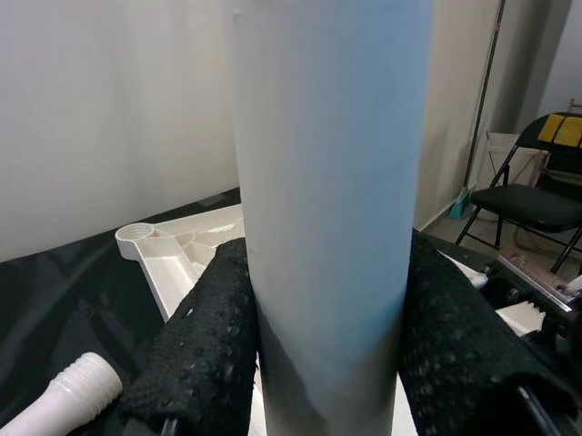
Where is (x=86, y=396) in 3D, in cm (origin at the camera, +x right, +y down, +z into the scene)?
(-17.2, 14.9, 30.6)

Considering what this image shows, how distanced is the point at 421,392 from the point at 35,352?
1.457ft

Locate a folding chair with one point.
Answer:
(536, 194)

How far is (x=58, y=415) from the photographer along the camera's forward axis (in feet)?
0.952

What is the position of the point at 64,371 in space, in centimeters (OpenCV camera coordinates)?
(-20.2, 13.6, 32.4)

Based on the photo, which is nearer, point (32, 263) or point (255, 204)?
point (255, 204)

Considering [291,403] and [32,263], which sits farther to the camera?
[32,263]

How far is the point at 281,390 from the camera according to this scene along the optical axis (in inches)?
2.97

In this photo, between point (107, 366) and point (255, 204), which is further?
point (107, 366)

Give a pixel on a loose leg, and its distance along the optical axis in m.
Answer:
[64,394], 0.298 m

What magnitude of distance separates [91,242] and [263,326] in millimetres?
611

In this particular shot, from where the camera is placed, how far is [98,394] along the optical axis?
0.313 meters

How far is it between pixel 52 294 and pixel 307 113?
1.732 feet

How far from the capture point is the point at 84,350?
15.06 inches

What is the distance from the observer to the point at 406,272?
68mm

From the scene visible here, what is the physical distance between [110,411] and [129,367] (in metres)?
0.045

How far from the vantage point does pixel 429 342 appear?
62 millimetres

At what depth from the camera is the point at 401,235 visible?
63mm

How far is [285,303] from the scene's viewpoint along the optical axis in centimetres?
6.6
